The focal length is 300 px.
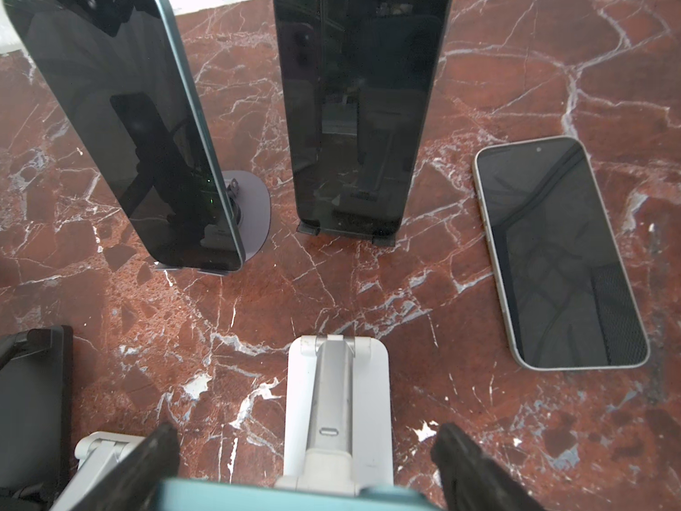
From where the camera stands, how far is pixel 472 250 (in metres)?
0.231

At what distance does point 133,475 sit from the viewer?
0.065m

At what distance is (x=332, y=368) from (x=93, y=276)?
22.3 centimetres

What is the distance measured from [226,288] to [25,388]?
17.1 centimetres

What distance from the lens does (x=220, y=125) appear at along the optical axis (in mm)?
279

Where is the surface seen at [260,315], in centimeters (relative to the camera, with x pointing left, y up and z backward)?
(6.1, -4.2, -22.3)

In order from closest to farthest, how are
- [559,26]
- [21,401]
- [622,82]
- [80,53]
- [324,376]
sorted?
[80,53], [324,376], [21,401], [622,82], [559,26]

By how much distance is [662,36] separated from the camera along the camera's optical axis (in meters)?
0.276

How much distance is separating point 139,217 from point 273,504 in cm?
17.4

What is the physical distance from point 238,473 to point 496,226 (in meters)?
0.235

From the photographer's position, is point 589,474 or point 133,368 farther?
point 133,368

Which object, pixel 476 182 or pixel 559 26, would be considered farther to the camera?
pixel 559 26

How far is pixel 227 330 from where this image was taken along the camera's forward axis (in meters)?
0.221

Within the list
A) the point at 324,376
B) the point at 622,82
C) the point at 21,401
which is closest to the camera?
the point at 324,376

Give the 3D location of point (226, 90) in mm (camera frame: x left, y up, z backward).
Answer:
(114, 151, -291)

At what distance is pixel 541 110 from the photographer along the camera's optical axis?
262 millimetres

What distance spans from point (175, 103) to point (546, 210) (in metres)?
0.236

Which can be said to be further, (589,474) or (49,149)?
(49,149)

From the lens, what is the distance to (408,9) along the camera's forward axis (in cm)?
12.5

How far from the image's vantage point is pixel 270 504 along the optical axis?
0.062 metres

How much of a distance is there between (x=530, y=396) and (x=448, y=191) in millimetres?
138

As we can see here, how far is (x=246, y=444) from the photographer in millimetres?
197

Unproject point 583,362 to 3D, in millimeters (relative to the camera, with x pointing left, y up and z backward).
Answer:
(-141, -59, -199)
